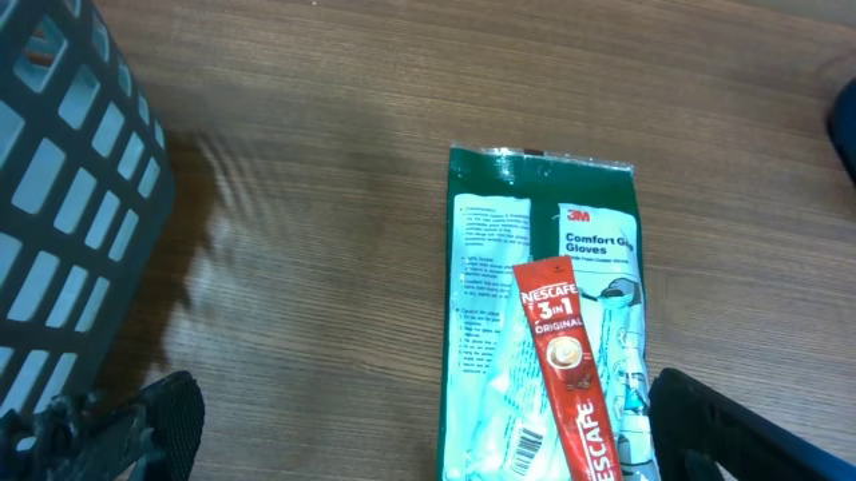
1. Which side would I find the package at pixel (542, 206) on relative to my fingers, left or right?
right
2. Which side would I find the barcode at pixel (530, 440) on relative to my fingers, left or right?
right
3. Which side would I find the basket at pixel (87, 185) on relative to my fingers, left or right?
left
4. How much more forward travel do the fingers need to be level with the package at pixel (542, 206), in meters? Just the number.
0.202
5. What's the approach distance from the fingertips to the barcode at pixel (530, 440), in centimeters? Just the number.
8.3
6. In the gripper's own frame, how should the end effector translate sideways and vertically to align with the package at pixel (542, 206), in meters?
right 0.076, down 0.035
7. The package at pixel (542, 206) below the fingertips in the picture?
no
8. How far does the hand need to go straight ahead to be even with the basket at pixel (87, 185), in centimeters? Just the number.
10.2
